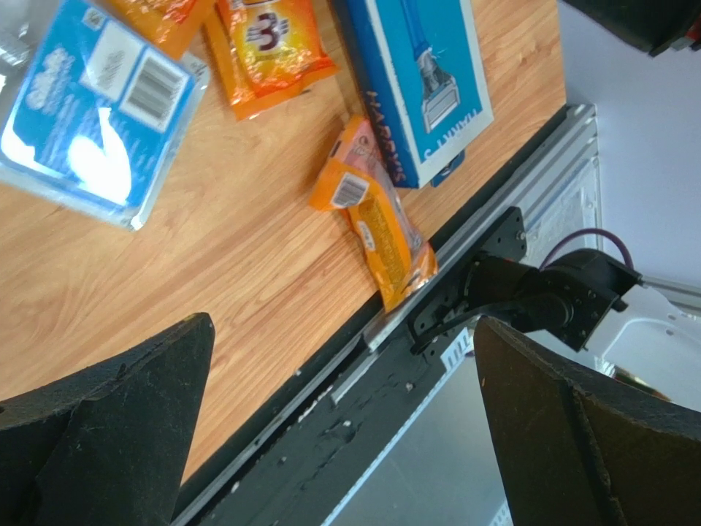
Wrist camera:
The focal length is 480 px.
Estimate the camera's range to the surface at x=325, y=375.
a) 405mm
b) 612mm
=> a
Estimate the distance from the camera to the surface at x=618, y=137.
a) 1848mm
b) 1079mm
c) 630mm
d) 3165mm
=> c
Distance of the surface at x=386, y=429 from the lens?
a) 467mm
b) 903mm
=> a
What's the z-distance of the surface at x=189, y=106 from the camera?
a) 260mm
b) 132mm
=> a
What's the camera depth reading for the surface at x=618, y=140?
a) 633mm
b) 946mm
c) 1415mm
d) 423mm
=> a
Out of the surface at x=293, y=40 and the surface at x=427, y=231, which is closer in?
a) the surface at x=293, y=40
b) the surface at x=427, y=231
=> a
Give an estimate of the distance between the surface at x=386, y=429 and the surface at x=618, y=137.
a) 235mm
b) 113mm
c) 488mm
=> c
